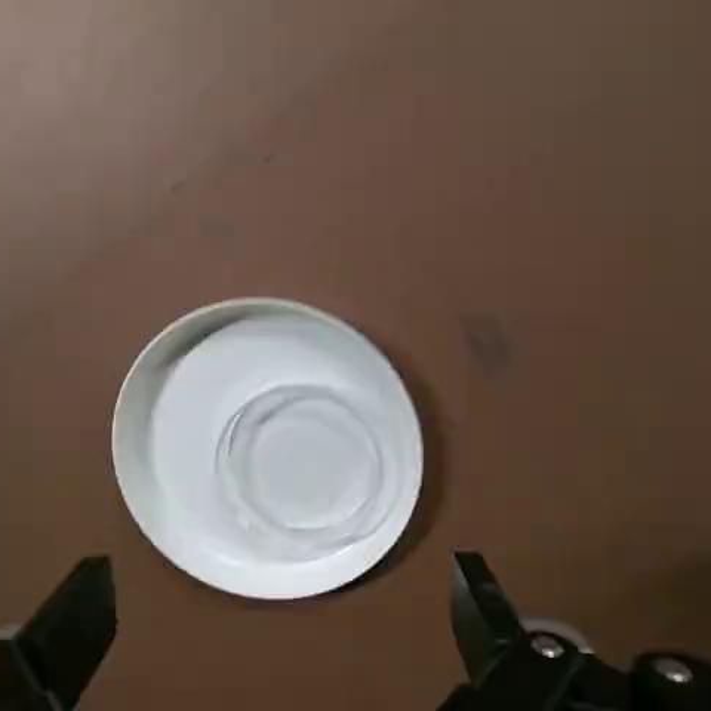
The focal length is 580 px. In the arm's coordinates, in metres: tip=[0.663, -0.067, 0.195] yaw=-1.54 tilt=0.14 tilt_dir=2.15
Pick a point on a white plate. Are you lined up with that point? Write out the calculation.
White plate: at (268, 440)
Where the gripper would land: (342, 392)
Error right in the image ≈ -0.045 m
Error up in the image ≈ -0.031 m
Image right, in the arm's axes = (cos(yaw), sin(yaw)) = (cos(-1.54), sin(-1.54)) = (0.031, -1.000)
Image up, in the arm's axes = (-sin(yaw), cos(yaw)) = (1.000, 0.031)
Move = error right × image right + error up × image up = -0.045 × (0.031, -1.000) + (-0.031) × (1.000, 0.031) = (-0.032, 0.044) m
Goal = tip + move = (0.663, -0.067) + (-0.032, 0.044) = (0.631, -0.023) m
Distance to move = √((-0.032)² + 0.044²) = 0.054 m
Lined up (within 0.02 m)? 0.054 ≥ 0.02, so no
